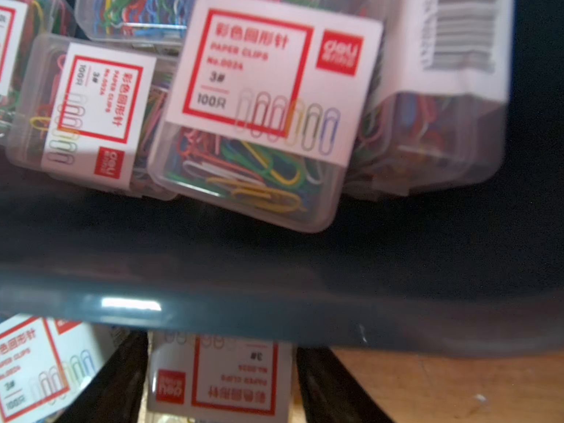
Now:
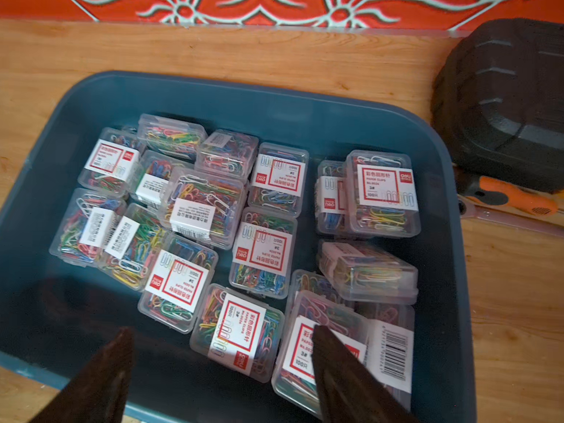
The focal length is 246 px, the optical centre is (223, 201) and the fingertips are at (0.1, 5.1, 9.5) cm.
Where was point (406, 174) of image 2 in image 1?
out of view
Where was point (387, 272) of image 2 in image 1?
out of view
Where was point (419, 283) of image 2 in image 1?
out of view
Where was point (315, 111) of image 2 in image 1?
out of view
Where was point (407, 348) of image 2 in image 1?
out of view
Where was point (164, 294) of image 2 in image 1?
out of view
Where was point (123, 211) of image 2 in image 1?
out of view
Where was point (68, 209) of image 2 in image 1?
out of view
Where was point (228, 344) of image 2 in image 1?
[81, 138]
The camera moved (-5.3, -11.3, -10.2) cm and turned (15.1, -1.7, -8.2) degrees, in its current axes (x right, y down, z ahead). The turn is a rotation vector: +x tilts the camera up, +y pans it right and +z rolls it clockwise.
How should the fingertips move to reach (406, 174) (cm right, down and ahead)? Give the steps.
Match in image 1: out of view, so can't triangulate
Depth by eye ≈ 21.1 cm
Right of the camera ≈ 15.7 cm
Down from the camera ≈ -2.1 cm
Offset = (right, down, depth) − fingertips = (15.7, -2.1, 21.1) − (0.1, 5.1, 9.5) = (15.6, -7.2, 11.6) cm
Between the fingers? no
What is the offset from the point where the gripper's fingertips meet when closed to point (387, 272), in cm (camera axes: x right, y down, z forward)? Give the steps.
Match in image 1: out of view, so can't triangulate
Depth by eye ≈ 17.3 cm
Right of the camera ≈ 11.6 cm
Down from the camera ≈ 4.7 cm
Offset = (right, down, depth) − fingertips = (11.6, 4.7, 17.3) − (0.1, 5.1, 9.5) = (11.5, -0.4, 7.8) cm
Between the fingers? no
